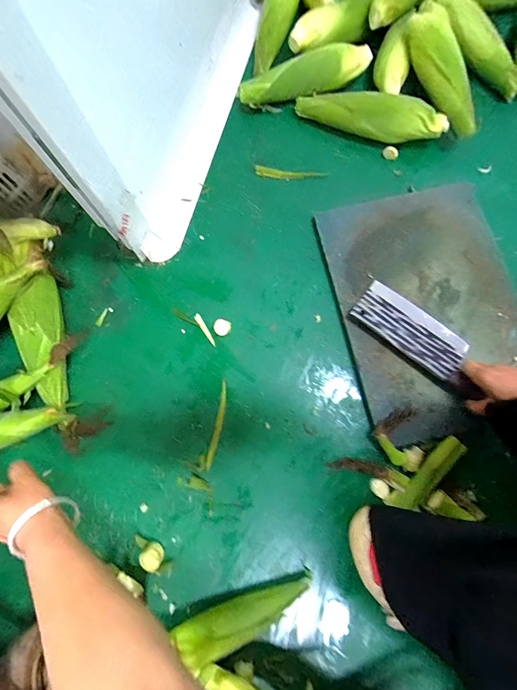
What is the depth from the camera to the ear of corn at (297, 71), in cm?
61.1
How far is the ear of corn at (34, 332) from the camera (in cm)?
50.8
